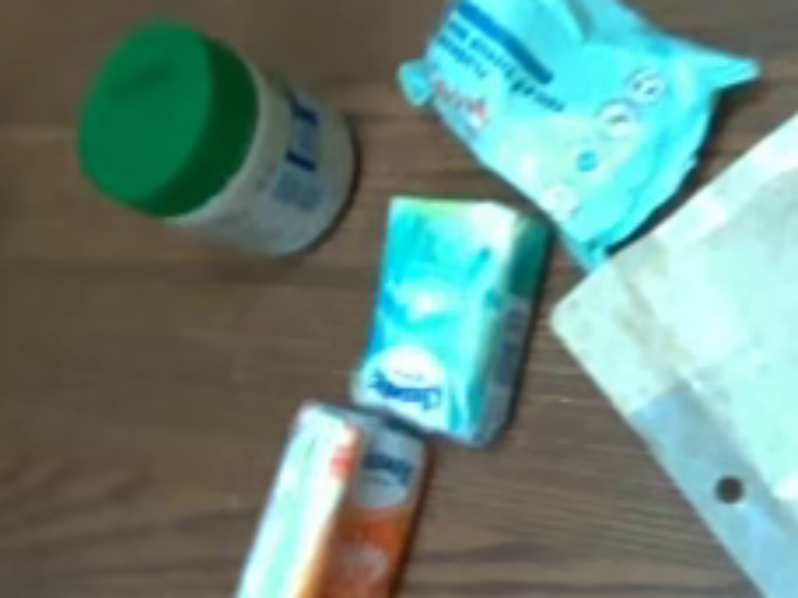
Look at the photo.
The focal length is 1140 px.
> Viewed upside down, would the small jar at 215,145 look lower in the photo than the orange packet at 330,543? Return JSON.
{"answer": "yes"}
> Should a planner that only sees the left half of the picture be able to grasp the small jar at 215,145? Return JSON.
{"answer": "yes"}
